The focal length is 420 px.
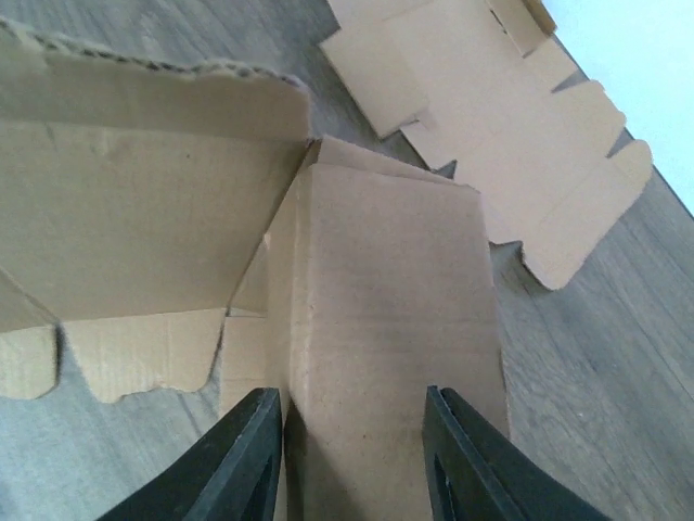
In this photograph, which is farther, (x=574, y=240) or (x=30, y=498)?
(x=574, y=240)

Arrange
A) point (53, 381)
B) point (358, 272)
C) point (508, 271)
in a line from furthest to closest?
point (508, 271)
point (53, 381)
point (358, 272)

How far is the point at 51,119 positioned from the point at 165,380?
0.624 ft

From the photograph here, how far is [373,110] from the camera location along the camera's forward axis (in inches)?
13.25

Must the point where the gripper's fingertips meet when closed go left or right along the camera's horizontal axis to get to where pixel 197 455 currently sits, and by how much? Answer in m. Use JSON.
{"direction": "left", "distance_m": 0.023}

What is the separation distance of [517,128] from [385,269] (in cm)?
36.9

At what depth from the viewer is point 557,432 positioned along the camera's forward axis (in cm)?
31.5

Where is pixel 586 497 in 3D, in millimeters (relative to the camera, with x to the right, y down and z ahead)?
(176, 173, 305)

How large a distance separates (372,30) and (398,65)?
33 millimetres

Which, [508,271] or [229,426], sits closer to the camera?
[229,426]

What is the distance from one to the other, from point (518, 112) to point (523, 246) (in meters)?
0.15

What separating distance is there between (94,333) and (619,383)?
391 mm

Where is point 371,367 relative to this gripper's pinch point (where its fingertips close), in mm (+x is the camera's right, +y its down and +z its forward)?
(4, -10, 1)

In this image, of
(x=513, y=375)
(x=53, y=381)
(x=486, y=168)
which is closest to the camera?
(x=53, y=381)

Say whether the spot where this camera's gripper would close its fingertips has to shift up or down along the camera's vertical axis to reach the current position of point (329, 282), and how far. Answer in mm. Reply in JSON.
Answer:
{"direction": "up", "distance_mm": 29}

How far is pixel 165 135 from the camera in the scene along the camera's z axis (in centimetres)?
9.4

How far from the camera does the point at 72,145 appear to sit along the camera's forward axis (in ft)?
0.29

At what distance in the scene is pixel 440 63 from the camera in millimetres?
400

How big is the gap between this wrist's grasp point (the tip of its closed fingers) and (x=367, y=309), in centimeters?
2.4

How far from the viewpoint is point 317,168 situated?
4.19 inches

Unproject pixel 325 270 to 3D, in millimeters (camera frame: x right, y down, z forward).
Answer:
(-4, 2, 99)

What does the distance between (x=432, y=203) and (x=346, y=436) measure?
6.3cm

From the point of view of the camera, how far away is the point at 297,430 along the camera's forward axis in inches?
3.53

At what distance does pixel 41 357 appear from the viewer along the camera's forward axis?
8.82 inches

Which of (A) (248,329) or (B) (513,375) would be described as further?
(B) (513,375)

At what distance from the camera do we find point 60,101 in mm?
79

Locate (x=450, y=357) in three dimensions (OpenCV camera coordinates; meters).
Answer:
(0.026, 0.024, 0.104)
